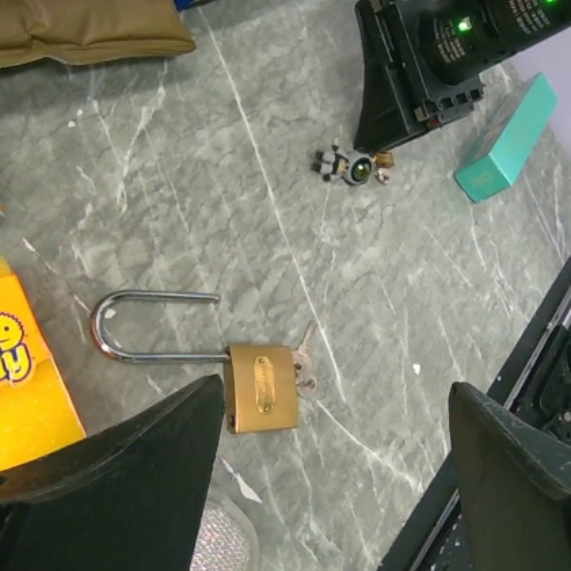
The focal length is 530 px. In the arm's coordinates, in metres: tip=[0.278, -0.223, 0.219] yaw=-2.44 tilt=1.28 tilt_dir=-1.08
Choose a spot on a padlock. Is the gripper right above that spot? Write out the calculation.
Padlock: pixel (259, 379)
Going straight down, the gripper lands at: (144, 451)
Offset right in the picture ≈ 0.062 m
Offset up in the picture ≈ 0.050 m
Picture right, in the arm's axes = (cos(yaw), sin(yaw)) = (cos(-2.44), sin(-2.44)) = (-0.764, -0.645)
Picture up, in the arm's axes = (-sin(yaw), cos(yaw)) = (0.645, -0.764)
Move = offset right × picture right + offset up × picture up = 0.062 × (-0.764, -0.645) + 0.050 × (0.645, -0.764) = (-0.015, -0.078) m
Goal = tip + move = (0.278, -0.223) + (-0.015, -0.078) = (0.263, -0.301) m
Distance to move = √((-0.015)² + (-0.078)²) = 0.079 m
Lined up (within 0.02 m)? 0.079 ≥ 0.02, so no
